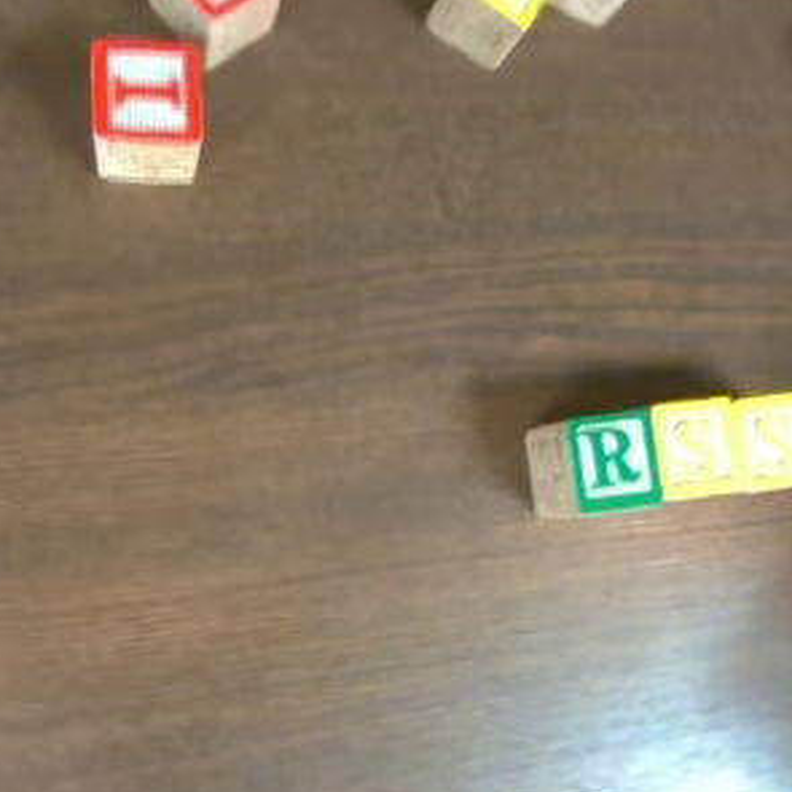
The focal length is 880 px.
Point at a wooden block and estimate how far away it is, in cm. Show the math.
Location: (146, 73)
Endpoints: (147, 41), (147, 181)
Size in pixels = 181 − 41 = 140 px
True size ≈ 4.0 cm
Distance from the camera = focal length × true size / size in pixels = 880 × 4.0 / 140 = 25.1 cm
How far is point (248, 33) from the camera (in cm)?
28.2
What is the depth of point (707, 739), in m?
0.302
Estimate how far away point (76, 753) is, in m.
0.254
